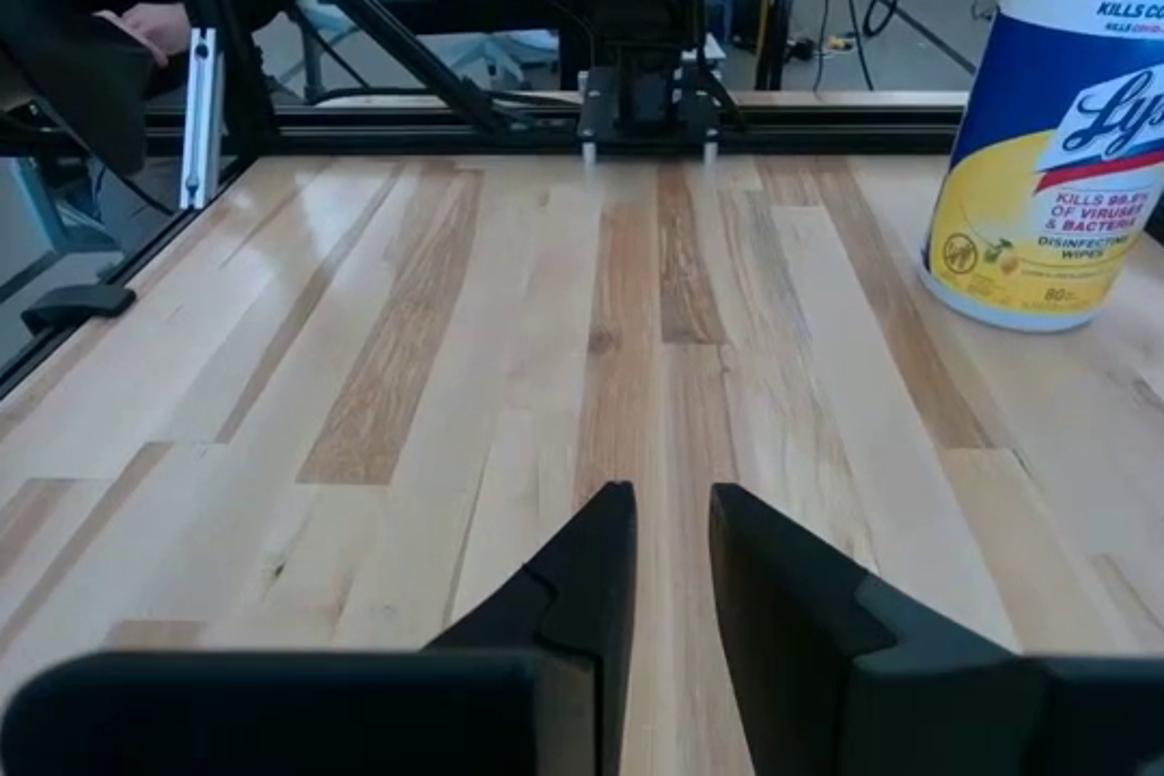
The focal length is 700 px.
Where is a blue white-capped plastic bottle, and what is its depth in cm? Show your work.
Position in the image: (1102, 72)
Opposite edges: (975, 85), (1162, 183)
Span in pixels = √((1162 − 975)² + (183 − 85)²) = 211 px
True span ≈ 10.5 cm
Depth = focal length × true span / span in pixels = 700 × 10.5 / 211 = 34.8 cm
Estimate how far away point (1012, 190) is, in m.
0.374
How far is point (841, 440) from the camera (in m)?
0.348
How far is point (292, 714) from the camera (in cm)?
3.5
